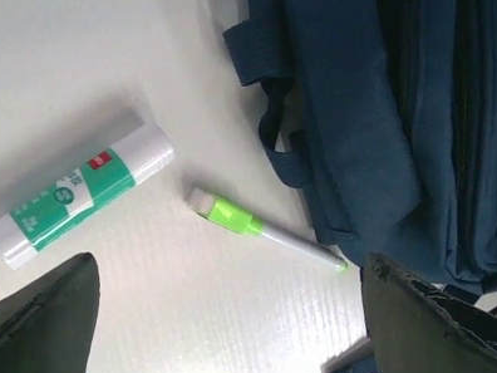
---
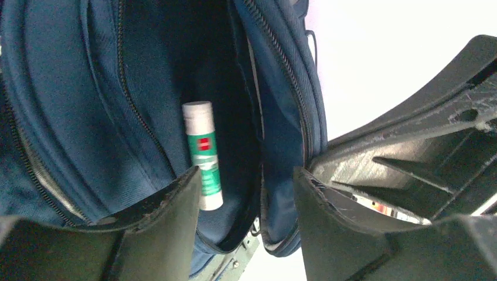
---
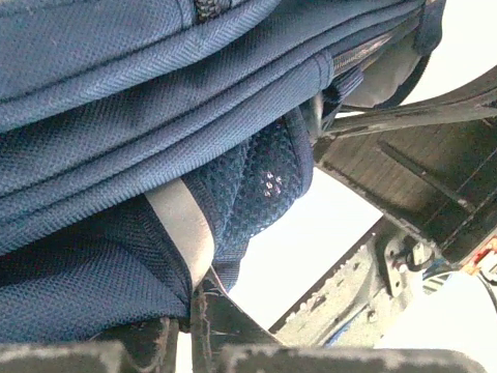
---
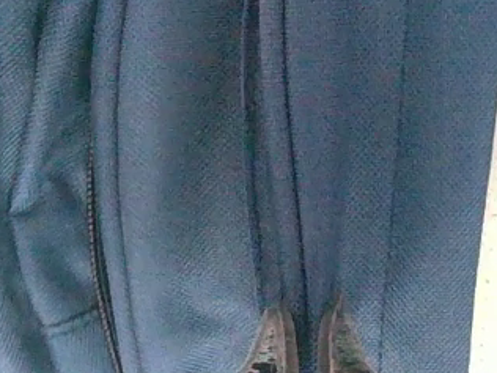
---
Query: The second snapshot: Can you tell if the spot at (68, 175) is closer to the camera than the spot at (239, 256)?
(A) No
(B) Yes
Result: B
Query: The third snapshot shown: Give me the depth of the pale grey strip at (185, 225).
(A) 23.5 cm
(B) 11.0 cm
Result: B
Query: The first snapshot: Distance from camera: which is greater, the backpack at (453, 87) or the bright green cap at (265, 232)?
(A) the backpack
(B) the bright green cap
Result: B
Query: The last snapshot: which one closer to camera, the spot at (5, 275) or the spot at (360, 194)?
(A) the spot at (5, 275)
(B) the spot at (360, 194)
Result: B
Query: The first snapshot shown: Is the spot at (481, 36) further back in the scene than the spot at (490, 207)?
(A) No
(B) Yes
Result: A
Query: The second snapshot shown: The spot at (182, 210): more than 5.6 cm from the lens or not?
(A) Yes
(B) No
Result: A
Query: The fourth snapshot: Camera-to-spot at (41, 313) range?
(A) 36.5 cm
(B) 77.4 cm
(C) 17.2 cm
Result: C
